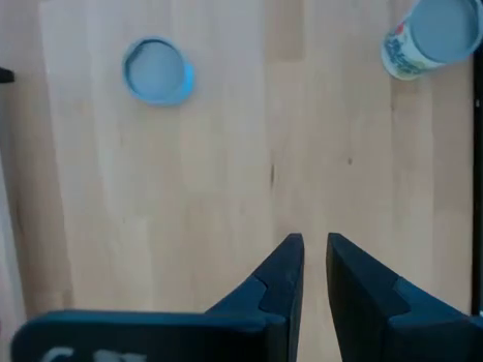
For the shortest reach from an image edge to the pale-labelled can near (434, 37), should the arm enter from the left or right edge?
right
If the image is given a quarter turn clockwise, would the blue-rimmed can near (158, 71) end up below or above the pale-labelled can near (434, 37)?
above
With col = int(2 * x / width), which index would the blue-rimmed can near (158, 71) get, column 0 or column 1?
column 0
